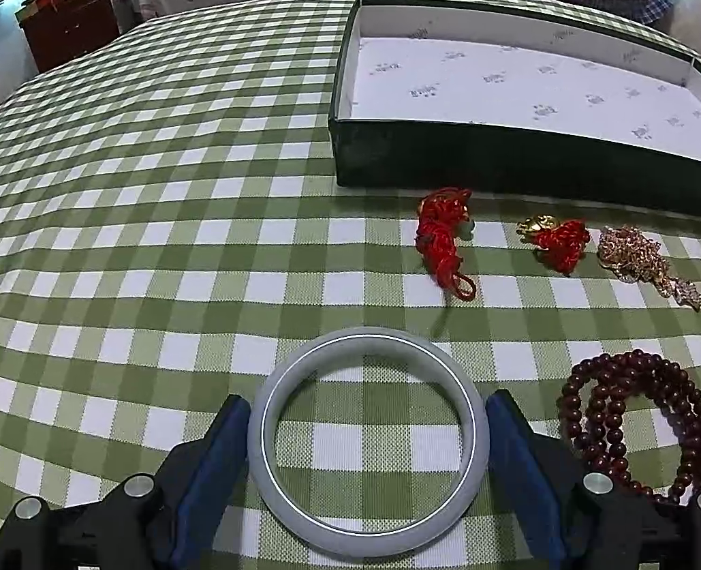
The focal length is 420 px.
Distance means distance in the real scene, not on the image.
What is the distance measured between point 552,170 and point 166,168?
19.1 centimetres

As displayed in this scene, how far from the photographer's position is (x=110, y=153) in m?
0.22

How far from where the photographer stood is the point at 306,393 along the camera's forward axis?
12.6 centimetres

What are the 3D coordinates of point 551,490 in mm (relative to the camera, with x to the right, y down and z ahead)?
(39, 40, 68)

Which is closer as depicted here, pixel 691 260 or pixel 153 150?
pixel 691 260

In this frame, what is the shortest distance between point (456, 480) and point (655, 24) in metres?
1.95

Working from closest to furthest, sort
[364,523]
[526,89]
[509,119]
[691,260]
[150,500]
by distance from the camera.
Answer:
1. [150,500]
2. [364,523]
3. [691,260]
4. [509,119]
5. [526,89]

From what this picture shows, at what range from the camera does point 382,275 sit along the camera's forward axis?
153 mm

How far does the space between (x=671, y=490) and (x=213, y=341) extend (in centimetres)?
16.5

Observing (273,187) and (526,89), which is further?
(526,89)

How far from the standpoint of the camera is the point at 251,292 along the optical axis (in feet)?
0.49

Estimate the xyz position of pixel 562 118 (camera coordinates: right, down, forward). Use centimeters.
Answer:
(12.9, -10.4, 21.9)

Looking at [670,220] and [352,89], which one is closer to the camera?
[670,220]

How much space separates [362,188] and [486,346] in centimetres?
9.0

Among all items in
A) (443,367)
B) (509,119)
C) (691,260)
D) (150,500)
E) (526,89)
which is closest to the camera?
(150,500)

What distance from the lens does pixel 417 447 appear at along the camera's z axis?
0.11 metres

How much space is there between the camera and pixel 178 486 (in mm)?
73

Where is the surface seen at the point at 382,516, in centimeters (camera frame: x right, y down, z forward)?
(0.8, 6.4, 10.2)

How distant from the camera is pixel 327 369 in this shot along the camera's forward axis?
5.16 inches

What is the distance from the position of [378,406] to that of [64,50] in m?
2.19

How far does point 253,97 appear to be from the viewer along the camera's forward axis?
0.24 metres

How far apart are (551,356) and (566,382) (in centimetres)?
1.1

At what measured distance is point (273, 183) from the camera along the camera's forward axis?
188 millimetres
